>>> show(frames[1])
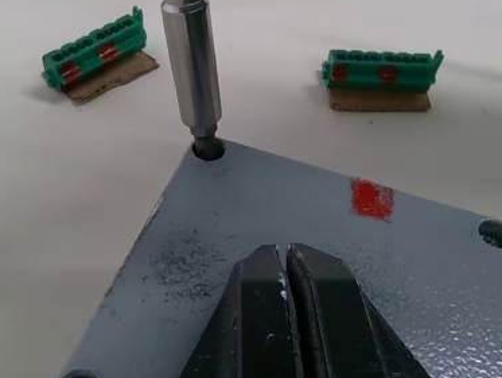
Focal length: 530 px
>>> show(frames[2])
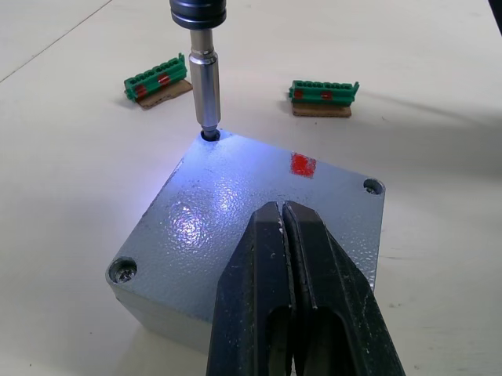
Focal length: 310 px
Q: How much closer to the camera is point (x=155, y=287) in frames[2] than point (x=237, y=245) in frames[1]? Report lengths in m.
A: 0.021 m
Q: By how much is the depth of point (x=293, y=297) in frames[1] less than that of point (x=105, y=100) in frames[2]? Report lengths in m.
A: 0.111 m
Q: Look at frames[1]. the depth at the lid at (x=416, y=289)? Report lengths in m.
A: 0.107 m
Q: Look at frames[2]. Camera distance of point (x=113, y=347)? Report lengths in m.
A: 0.106 m
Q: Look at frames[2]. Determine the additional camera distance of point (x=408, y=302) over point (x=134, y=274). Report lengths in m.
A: 0.034 m
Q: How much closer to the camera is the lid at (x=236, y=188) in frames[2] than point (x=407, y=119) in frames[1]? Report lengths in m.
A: 0.092 m
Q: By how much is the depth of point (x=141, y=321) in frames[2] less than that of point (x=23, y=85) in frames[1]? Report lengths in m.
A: 0.093 m
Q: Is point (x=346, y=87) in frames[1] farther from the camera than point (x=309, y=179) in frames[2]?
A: yes
